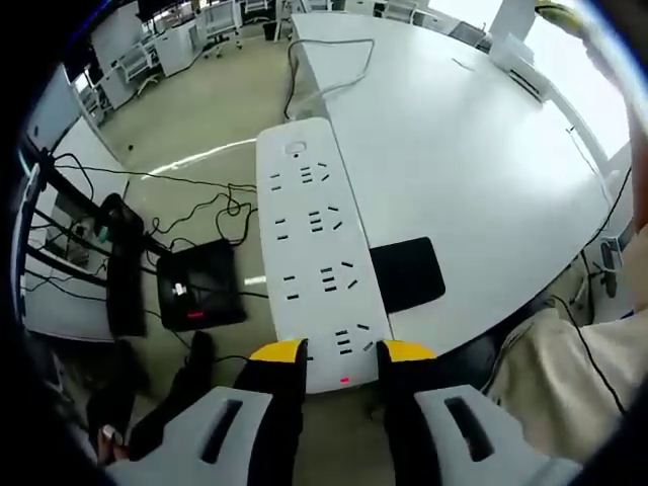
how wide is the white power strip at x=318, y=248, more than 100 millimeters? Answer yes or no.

no

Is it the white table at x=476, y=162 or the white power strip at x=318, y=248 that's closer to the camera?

the white power strip

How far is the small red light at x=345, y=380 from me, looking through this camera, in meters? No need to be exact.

about 0.12 meters

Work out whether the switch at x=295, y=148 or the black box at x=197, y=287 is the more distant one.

the black box

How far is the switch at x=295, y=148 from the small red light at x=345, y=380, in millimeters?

about 185 millimeters

